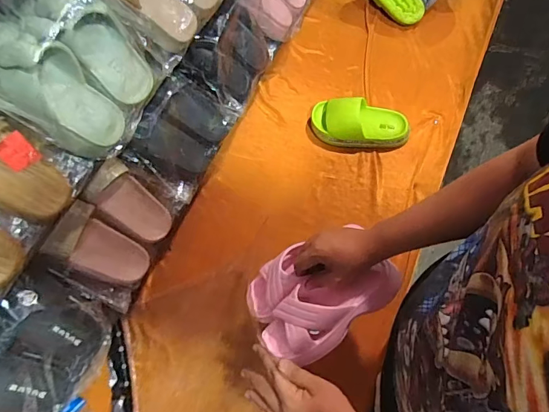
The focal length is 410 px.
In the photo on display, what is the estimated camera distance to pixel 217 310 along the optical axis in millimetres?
853

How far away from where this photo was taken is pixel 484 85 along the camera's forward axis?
5.586 feet

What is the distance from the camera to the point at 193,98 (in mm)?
840

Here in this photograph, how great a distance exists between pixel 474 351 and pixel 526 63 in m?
1.917

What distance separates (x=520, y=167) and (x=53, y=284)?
0.713 metres

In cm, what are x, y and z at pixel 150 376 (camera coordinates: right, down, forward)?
(-22.3, 31.3, 82.6)

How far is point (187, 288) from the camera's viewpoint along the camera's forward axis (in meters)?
0.890

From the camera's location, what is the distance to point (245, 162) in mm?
992

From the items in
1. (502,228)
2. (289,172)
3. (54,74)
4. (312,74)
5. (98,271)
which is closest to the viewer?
(502,228)

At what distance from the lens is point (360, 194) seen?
36.02 inches

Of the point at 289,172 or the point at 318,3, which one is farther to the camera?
the point at 318,3

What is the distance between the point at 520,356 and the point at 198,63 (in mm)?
780

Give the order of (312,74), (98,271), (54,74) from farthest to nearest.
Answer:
(312,74)
(98,271)
(54,74)

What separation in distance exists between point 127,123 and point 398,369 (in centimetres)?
50.0

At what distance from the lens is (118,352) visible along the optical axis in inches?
34.11

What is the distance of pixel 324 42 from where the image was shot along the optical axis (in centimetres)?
110.2

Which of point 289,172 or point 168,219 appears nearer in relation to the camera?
point 168,219

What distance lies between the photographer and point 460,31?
104.6 cm

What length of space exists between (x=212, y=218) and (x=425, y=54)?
0.695 m

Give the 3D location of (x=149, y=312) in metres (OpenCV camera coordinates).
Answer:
(-0.243, 0.211, 0.888)

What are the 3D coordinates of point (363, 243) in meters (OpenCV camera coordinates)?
(0.136, 0.055, 0.605)

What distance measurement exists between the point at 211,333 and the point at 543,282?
2.311 ft
